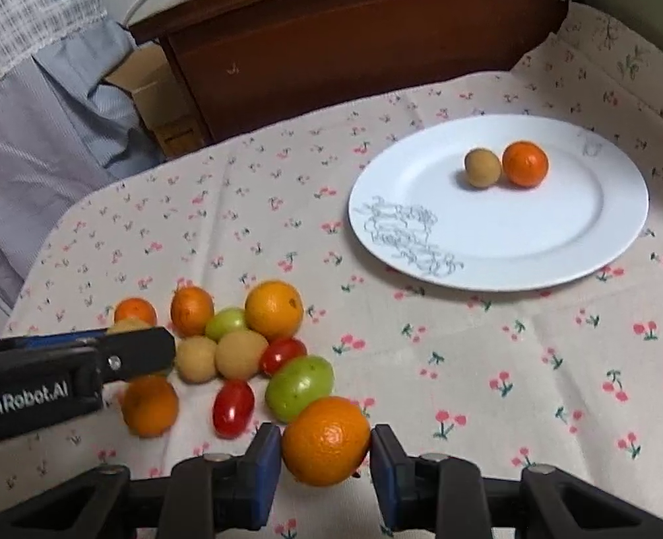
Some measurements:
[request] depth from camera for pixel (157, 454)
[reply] Roughly 24.1 centimetres
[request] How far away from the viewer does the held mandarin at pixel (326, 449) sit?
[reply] Roughly 13.2 centimetres
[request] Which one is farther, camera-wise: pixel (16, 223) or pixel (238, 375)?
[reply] Pixel (16, 223)
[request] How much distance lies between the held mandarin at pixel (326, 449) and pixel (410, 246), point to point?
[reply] Roughly 18.0 centimetres
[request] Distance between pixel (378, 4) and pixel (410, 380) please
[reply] Roughly 39.2 centimetres
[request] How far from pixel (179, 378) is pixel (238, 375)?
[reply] Roughly 4.7 centimetres
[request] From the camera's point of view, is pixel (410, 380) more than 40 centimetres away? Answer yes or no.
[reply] No
